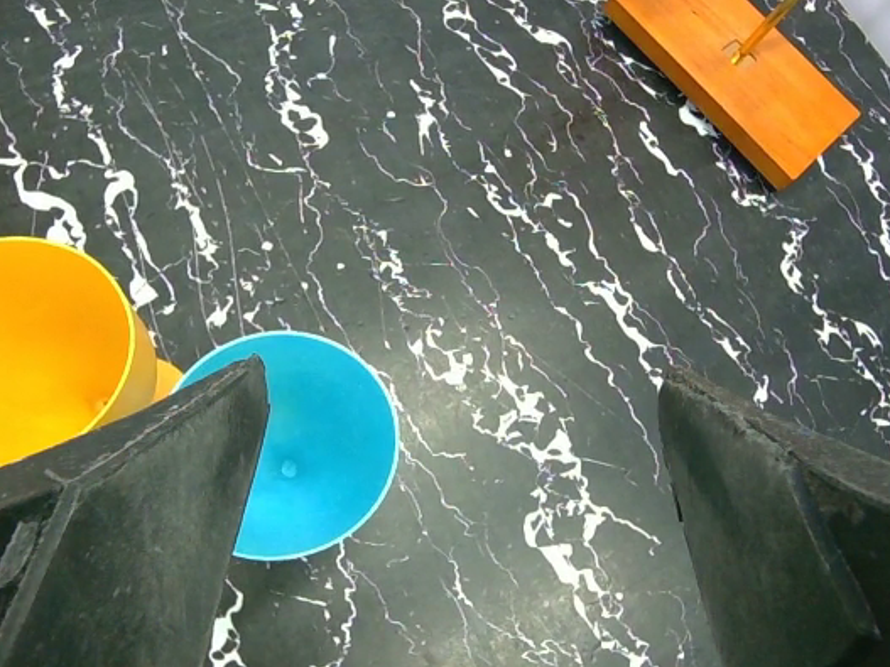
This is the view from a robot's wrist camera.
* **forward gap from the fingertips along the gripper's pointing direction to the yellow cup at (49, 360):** 9.1 centimetres
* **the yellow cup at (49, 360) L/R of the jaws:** left
